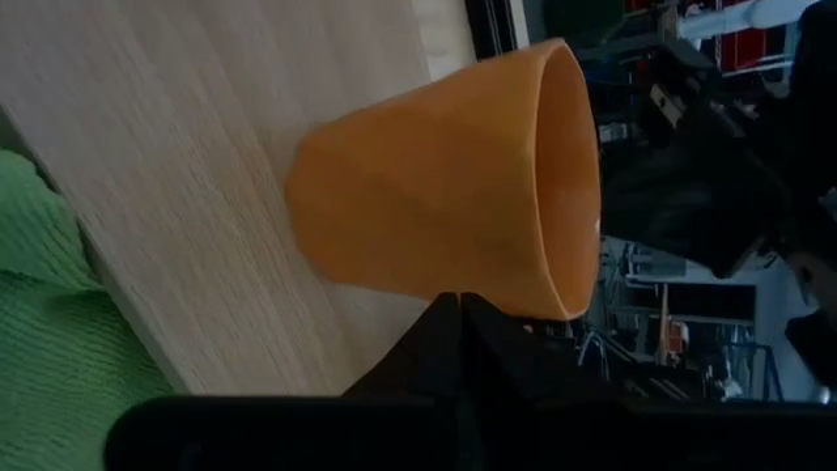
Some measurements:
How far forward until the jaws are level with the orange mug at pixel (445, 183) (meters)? 0.027 meters
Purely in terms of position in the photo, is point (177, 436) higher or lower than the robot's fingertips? lower
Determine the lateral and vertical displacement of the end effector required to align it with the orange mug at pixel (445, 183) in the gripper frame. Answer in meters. left by 0.003 meters, up by 0.028 meters
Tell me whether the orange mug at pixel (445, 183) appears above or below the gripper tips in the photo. above
